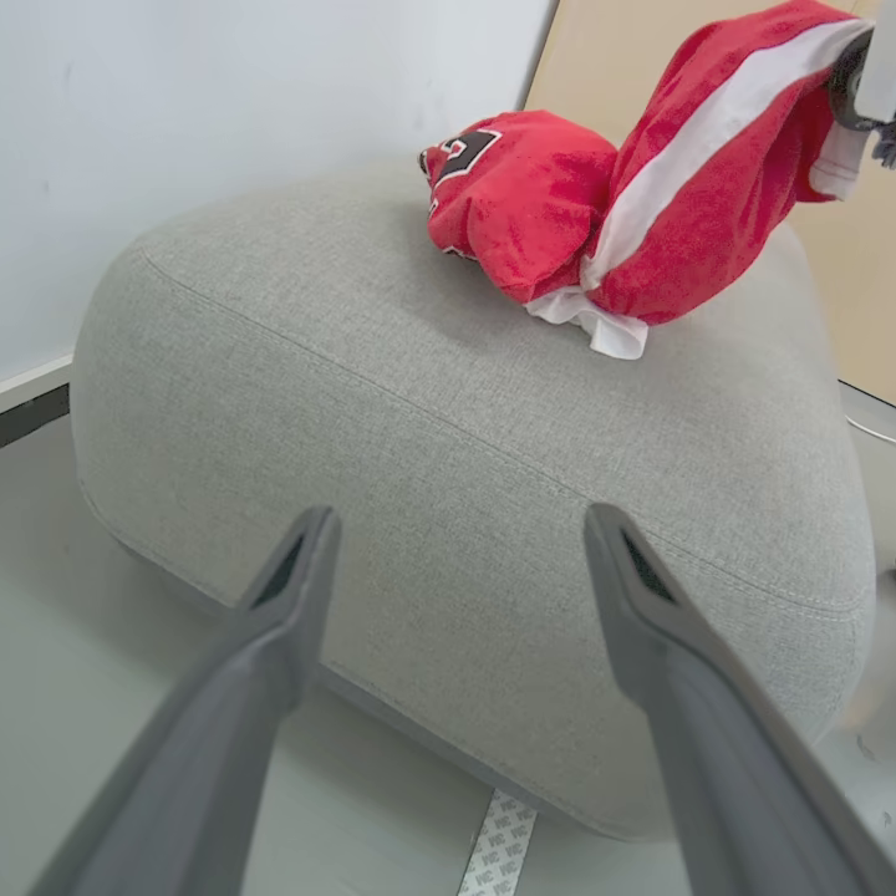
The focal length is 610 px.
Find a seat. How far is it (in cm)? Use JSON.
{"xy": [459, 411], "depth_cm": 34.6}
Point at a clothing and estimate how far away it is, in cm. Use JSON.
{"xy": [708, 176], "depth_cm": 31.5}
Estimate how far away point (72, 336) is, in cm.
65.0
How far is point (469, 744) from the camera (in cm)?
42.5
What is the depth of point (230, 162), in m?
0.729
